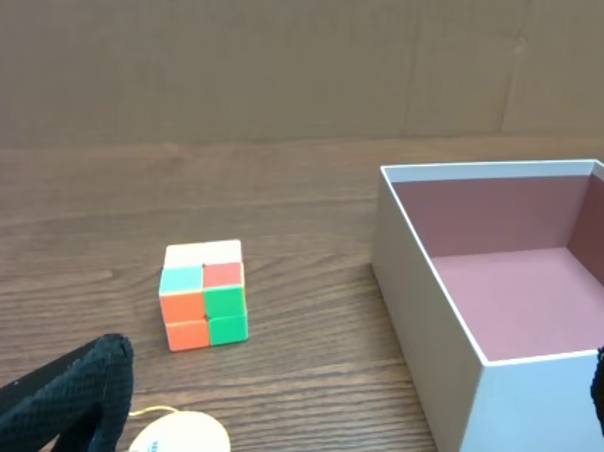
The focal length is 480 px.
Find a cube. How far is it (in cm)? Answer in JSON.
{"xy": [200, 292], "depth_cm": 28.4}
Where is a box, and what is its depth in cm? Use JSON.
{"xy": [537, 264], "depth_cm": 41.6}
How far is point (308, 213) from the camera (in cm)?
46.2
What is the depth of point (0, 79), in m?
0.51
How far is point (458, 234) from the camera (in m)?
0.41
